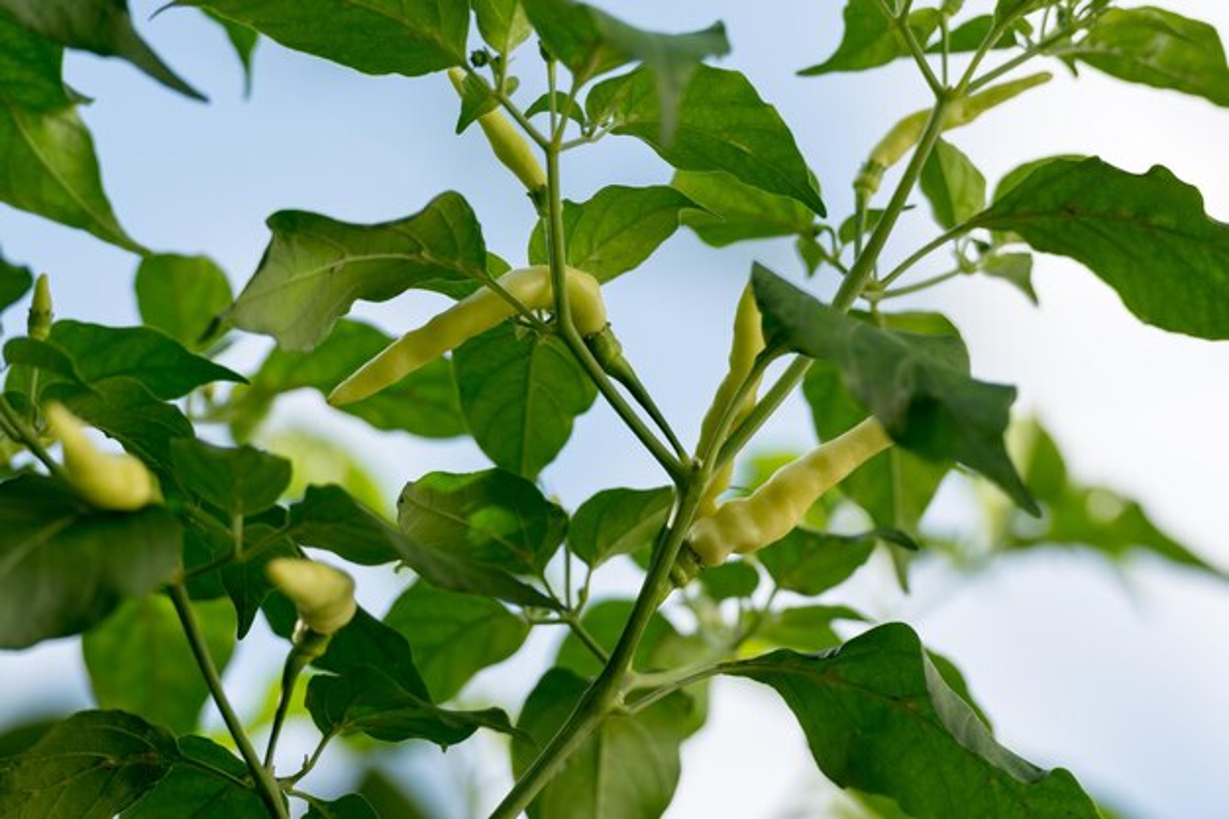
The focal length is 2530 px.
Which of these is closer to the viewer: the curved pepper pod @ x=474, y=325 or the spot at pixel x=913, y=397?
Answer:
the spot at pixel x=913, y=397
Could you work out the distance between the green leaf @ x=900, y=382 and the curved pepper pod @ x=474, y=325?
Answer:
approx. 0.101 m
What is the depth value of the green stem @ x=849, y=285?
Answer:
approx. 0.462 m
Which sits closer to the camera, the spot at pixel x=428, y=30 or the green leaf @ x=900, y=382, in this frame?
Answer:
the green leaf @ x=900, y=382
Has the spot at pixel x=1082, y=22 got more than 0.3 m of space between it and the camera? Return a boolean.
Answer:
true
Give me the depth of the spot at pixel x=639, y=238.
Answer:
approx. 0.473 m
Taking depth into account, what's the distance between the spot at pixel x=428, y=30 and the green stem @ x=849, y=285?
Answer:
approx. 0.090 m
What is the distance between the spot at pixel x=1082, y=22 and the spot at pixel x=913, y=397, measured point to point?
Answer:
approx. 0.161 m
